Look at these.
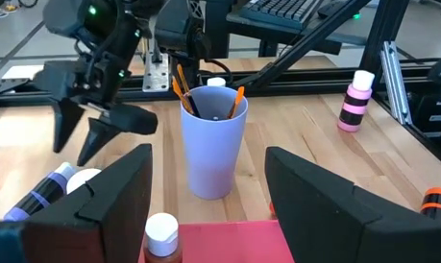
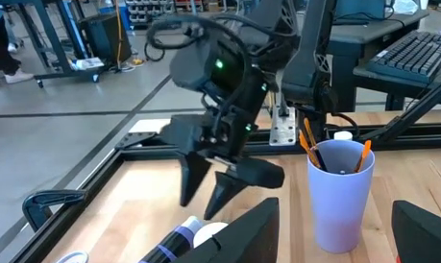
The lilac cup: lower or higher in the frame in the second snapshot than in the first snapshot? Lower.
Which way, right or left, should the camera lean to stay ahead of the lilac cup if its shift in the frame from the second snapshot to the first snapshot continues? Left.
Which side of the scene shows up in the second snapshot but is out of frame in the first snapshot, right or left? Left.
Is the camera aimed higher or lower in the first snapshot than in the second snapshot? Lower.
